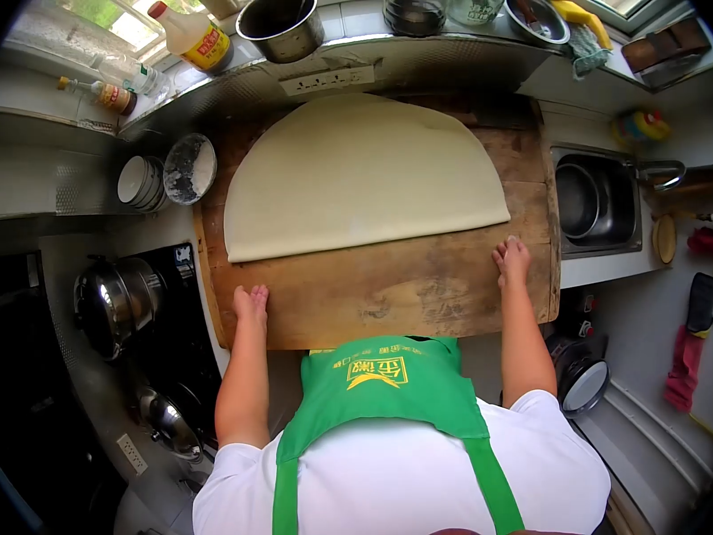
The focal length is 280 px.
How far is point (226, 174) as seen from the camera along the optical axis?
638 mm

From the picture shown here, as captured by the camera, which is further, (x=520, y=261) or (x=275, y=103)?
(x=275, y=103)

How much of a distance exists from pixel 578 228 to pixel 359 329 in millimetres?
811

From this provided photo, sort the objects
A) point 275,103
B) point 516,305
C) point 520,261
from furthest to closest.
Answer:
point 275,103 > point 520,261 > point 516,305

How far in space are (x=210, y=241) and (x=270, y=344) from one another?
32.6cm

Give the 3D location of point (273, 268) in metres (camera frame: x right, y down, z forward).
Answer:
(-0.205, 0.002, 0.663)

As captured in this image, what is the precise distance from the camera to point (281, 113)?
1.942 feet

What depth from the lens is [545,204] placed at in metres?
0.56

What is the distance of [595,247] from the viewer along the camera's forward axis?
2.161ft

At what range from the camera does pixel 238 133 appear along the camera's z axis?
2.004 feet

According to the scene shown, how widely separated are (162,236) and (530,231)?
3.540 feet

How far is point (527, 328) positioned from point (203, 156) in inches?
32.26

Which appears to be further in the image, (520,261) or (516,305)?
(520,261)

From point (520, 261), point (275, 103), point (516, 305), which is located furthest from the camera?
point (275, 103)

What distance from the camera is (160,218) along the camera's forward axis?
0.75m

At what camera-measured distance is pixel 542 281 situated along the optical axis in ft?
1.95

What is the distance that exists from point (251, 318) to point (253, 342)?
0.188 ft

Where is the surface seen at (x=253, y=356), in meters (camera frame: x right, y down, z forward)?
(-0.195, 0.168, 0.474)

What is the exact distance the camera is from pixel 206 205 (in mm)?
662

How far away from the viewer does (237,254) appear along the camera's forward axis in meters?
0.66

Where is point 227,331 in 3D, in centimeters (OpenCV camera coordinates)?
(-36.6, 18.2, 70.6)

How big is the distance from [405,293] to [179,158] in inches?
28.03
